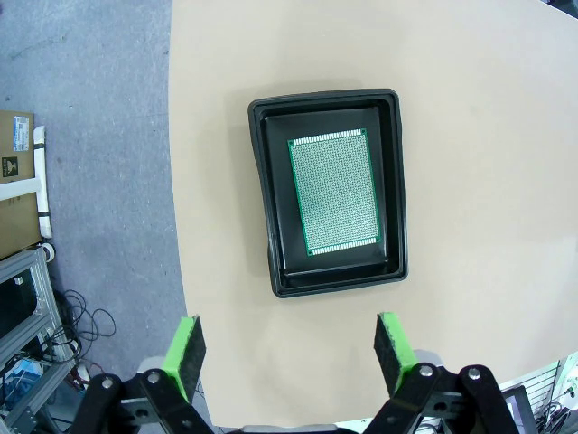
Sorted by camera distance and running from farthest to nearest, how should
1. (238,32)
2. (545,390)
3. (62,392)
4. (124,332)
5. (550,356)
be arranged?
(62,392) > (124,332) > (545,390) > (550,356) > (238,32)

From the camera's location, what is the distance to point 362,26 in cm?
29.2

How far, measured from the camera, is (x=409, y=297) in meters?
0.358

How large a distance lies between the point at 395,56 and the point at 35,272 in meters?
1.484

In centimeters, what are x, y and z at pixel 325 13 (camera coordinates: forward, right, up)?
(28.8, 3.7, 21.5)

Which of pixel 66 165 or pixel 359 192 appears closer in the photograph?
pixel 359 192

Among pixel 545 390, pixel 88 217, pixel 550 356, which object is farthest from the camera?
pixel 88 217

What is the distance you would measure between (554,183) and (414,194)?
0.231 m

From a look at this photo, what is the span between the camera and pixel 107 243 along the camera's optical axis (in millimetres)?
1215

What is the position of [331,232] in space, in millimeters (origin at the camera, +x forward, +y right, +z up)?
(334, 44, -12)

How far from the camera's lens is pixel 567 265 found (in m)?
0.368

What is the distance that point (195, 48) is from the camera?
0.290 meters

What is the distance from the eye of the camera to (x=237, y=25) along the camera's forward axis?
0.941 ft

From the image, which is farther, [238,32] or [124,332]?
[124,332]

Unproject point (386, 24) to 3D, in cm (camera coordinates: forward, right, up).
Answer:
(29.2, 10.4, 20.9)

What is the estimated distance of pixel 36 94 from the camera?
41.54 inches

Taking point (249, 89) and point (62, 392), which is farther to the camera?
point (62, 392)

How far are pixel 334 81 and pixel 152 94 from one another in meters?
1.032

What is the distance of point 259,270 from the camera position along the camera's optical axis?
0.342 meters

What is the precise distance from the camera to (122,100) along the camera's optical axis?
1095mm

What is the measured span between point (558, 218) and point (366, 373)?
34.8cm

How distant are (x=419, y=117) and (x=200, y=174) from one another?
0.777 ft

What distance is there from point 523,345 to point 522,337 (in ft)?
0.065
